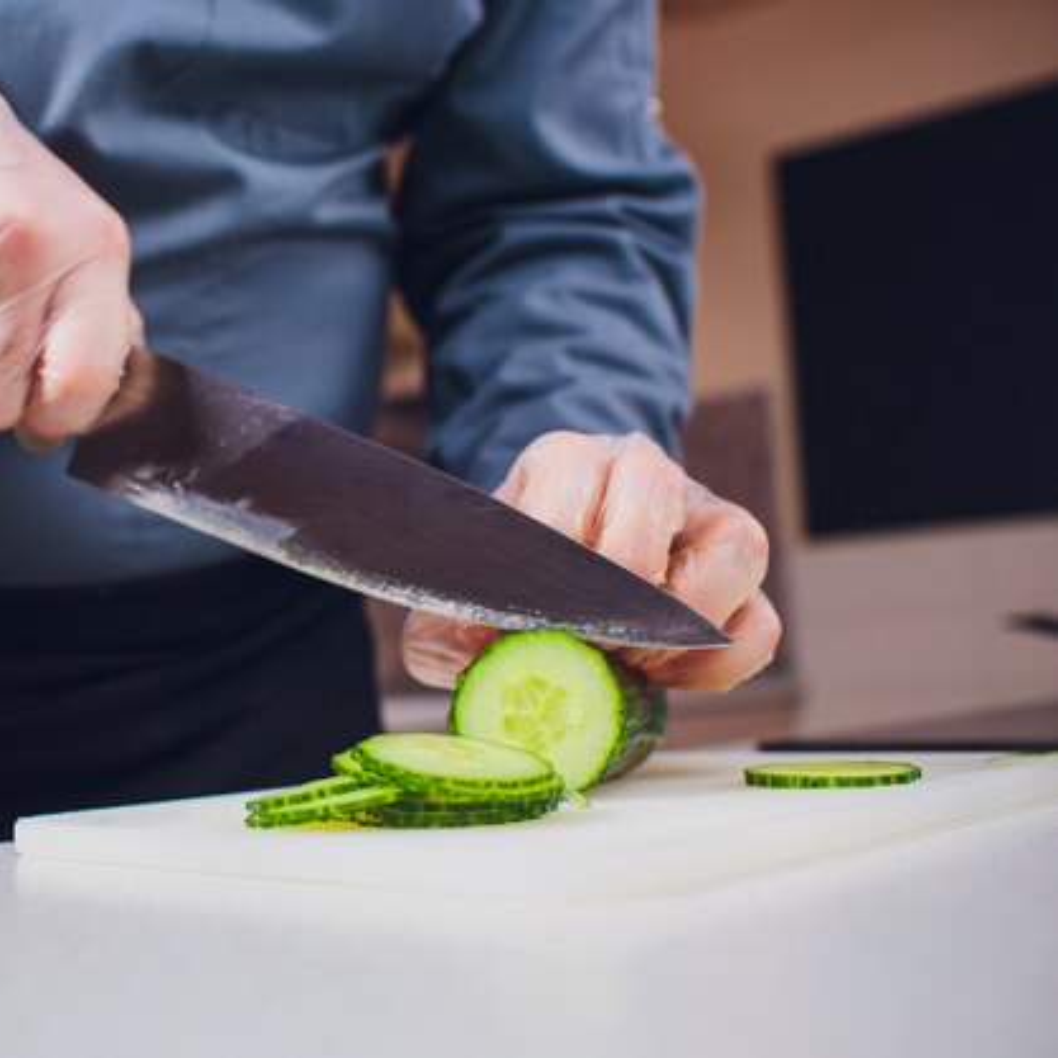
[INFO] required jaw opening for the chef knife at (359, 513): 0.04 m
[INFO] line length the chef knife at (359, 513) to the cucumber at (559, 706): 0.08 m
